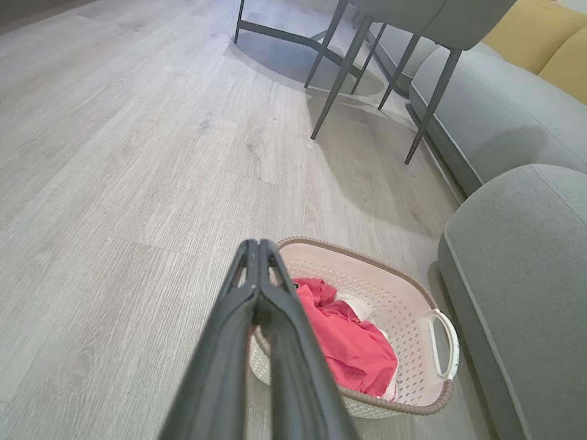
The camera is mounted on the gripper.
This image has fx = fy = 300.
the surface at (229, 87) z distance from camera (meters):
1.193
real distance the surface at (112, 181) to the surface at (532, 192) (meters):
0.889
depth reading for the surface at (112, 181) (meters):
0.684
